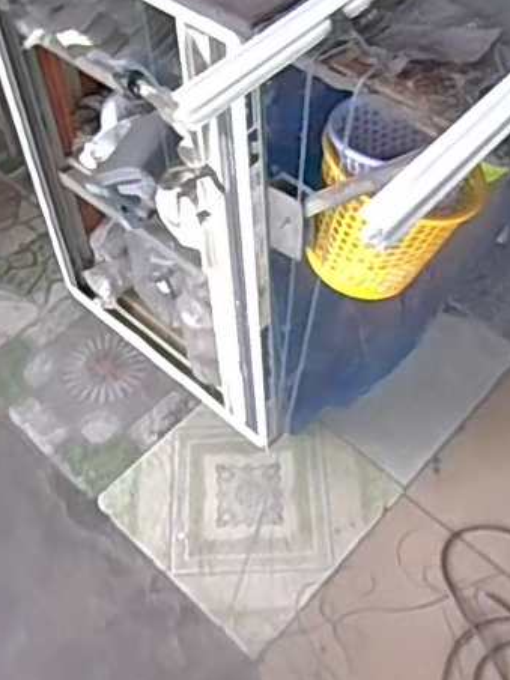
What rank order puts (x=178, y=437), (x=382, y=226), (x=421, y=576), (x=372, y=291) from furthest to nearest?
1. (x=178, y=437)
2. (x=421, y=576)
3. (x=372, y=291)
4. (x=382, y=226)

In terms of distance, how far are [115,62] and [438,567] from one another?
1.005 metres

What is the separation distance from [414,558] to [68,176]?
0.894 m

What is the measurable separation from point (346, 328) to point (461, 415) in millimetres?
458

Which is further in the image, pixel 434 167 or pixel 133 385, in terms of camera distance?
pixel 133 385

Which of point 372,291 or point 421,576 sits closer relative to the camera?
point 372,291

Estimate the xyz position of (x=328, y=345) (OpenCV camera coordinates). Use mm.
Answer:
(118, 4, 1412)

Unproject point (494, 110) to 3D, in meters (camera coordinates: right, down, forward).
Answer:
(0.190, -0.183, 0.676)

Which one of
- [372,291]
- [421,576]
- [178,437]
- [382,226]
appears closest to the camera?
[382,226]

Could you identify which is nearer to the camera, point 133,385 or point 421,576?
point 421,576

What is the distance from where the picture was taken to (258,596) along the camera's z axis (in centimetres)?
150.9

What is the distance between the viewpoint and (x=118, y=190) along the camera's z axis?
53.35 inches

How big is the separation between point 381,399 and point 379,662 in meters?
0.486

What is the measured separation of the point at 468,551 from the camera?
158.3 cm

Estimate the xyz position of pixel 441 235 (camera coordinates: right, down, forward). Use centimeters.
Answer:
(23.0, -13.2, 107.0)

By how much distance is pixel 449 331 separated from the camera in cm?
183.1

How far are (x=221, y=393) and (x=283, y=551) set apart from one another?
288 mm

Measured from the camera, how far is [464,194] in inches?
42.61

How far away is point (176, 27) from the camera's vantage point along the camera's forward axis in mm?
900

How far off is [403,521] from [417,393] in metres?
0.269

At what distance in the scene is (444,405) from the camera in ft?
5.785

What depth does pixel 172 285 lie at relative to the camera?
1543 mm

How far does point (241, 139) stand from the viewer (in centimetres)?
96.5
